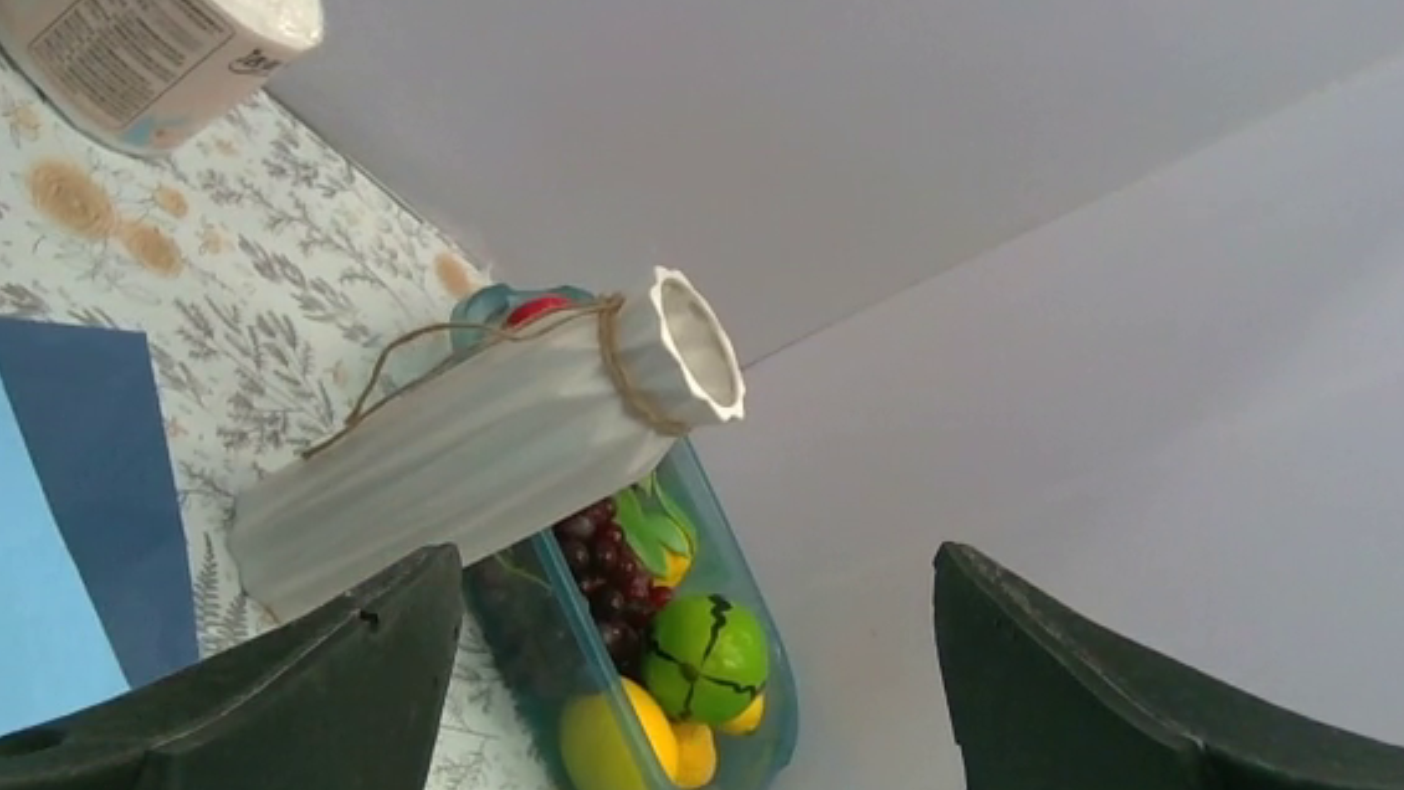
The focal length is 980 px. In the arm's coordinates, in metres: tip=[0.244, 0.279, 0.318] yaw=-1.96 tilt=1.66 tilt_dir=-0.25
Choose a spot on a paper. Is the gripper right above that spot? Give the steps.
Paper: at (80, 383)
Spot straight below the gripper: below the picture
Error right in the picture ≈ -0.032 m
Error up in the picture ≈ 0.227 m
Picture right, in the arm's axes = (cos(yaw), sin(yaw)) = (cos(-1.96), sin(-1.96)) = (-0.379, -0.925)
Picture up, in the arm's axes = (-sin(yaw), cos(yaw)) = (0.925, -0.379)
Move = error right * picture right + error up * picture up = -0.032 * (-0.379, -0.925) + 0.227 * (0.925, -0.379) = (0.222, -0.056) m
Target = tip + move = (0.244, 0.279) + (0.222, -0.056) = (0.466, 0.223) m
Distance to move = sqrt(0.222^2 + (-0.056)^2) = 0.229 m
Lined up (within 0.02 m)? 0.229 >= 0.02, so no
